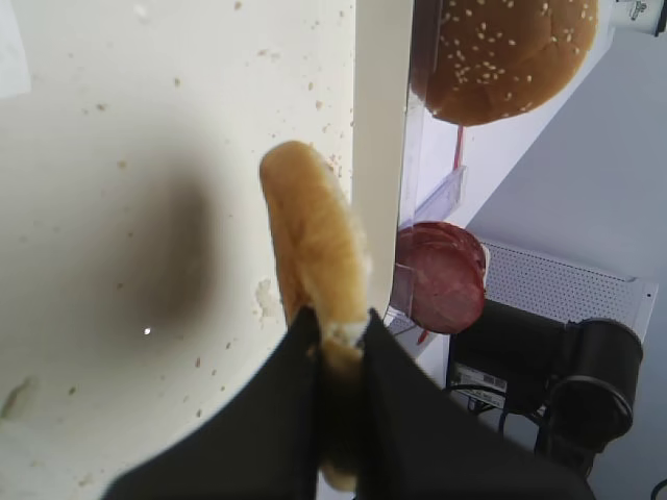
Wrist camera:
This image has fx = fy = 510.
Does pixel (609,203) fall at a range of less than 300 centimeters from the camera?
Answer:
Yep.
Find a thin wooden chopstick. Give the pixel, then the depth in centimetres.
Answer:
I can't see the thin wooden chopstick here.
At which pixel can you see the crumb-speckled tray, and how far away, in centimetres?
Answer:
(126,156), 13.9 centimeters
